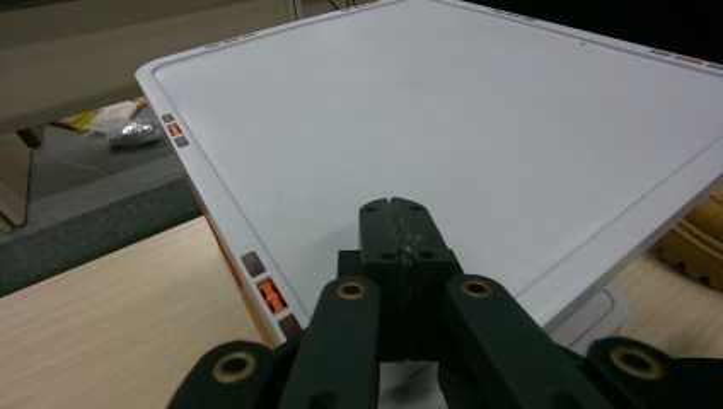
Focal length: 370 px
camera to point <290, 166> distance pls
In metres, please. 0.14 m
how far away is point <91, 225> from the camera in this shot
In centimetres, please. 133 cm
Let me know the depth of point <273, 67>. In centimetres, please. 22 cm
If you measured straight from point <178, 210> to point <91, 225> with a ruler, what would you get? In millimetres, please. 310 mm
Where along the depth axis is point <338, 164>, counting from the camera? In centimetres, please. 14 cm
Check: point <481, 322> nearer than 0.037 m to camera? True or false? False
